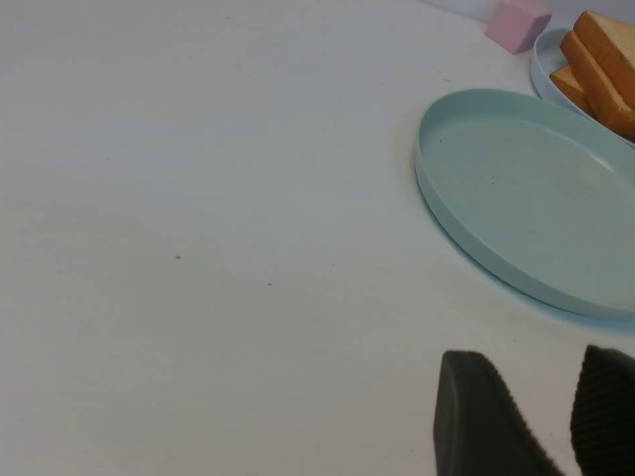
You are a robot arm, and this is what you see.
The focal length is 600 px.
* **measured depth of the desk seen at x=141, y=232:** 27.2 cm.
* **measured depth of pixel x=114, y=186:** 28.8 cm.
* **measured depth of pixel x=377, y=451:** 23.0 cm.
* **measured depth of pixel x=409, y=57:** 48.3 cm.
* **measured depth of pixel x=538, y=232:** 35.5 cm.
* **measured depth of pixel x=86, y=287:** 24.3 cm.
